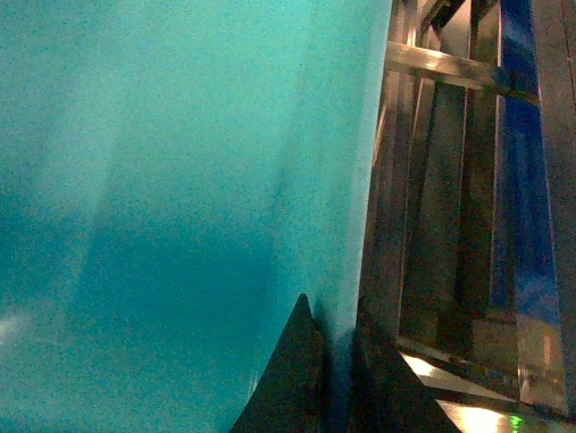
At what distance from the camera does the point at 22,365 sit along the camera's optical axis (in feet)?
0.579

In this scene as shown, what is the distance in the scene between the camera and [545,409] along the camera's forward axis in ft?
0.728

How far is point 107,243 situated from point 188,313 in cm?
4.4

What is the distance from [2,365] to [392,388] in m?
0.165

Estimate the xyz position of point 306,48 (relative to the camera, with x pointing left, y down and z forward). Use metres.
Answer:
(-0.009, -0.079, 0.213)

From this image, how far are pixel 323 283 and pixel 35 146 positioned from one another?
15.8 cm

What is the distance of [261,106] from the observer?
208mm

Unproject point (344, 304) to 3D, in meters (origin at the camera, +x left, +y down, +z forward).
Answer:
(-0.011, 0.017, 0.088)

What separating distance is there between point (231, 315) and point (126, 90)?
0.365ft

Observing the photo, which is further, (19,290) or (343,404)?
(19,290)

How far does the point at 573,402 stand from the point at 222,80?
225 mm

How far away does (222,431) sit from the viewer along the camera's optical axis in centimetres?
17.3

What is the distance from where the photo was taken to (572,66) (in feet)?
0.961

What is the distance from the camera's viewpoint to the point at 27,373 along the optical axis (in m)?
0.176

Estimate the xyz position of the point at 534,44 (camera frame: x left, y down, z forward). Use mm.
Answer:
(-174, -122, 319)

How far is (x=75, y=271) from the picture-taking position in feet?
0.612

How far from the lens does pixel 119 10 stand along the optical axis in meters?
0.214

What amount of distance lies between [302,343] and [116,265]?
129 mm

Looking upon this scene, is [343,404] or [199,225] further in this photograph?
[199,225]

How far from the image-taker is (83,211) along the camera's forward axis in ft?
0.630
